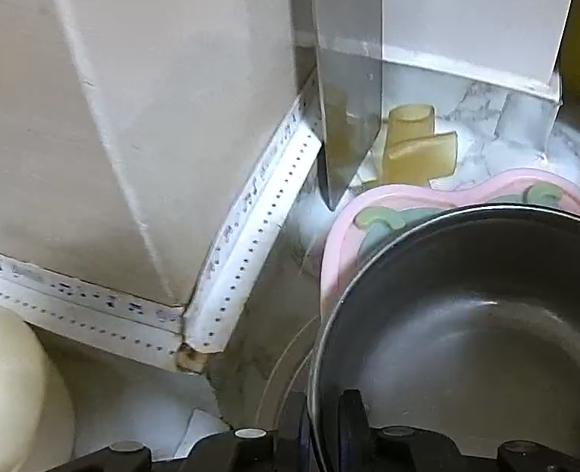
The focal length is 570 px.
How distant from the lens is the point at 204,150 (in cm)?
22.4

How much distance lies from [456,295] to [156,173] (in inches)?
4.24

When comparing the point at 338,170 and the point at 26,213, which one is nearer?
the point at 26,213

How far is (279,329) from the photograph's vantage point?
30.5 cm

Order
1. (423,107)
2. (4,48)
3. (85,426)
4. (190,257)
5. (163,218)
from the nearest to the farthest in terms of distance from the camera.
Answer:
(4,48) < (163,218) < (190,257) < (85,426) < (423,107)

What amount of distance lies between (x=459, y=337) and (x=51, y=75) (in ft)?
0.479

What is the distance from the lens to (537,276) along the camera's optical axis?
16.8 cm

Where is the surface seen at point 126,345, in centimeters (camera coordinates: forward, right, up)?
(24.4, -7.4, -4.8)

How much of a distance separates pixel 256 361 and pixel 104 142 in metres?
0.163

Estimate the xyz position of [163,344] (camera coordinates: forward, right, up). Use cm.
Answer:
(24.2, -5.6, -4.7)

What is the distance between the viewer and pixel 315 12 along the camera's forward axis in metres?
0.254

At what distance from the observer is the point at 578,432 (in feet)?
0.523

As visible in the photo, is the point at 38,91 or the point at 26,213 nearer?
the point at 38,91

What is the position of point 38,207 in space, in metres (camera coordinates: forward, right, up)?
(0.208, -0.099, 0.012)

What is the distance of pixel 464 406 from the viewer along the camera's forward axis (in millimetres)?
168

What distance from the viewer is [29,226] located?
0.224m

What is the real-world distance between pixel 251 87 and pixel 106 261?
10.0 cm

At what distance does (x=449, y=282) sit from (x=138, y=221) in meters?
0.105

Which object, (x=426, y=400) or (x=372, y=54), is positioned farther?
(x=372, y=54)

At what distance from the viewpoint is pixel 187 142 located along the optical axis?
0.682 ft

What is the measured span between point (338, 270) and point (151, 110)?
7.9cm

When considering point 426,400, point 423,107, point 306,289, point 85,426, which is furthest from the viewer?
point 423,107

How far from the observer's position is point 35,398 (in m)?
0.283
